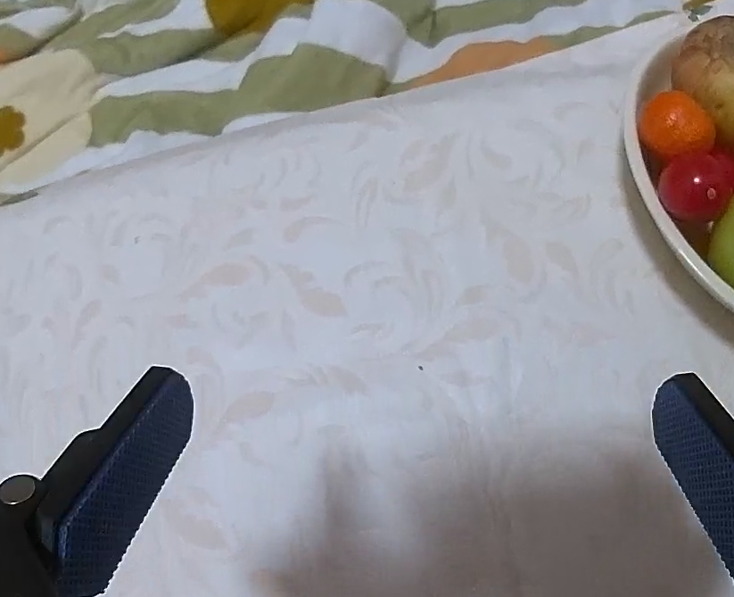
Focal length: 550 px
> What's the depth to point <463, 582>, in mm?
186 millimeters
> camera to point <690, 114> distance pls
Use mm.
192 millimeters
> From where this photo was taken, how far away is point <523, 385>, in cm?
21.3 centimeters
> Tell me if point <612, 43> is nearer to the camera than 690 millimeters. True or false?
true
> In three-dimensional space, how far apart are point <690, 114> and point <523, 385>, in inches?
5.3 inches
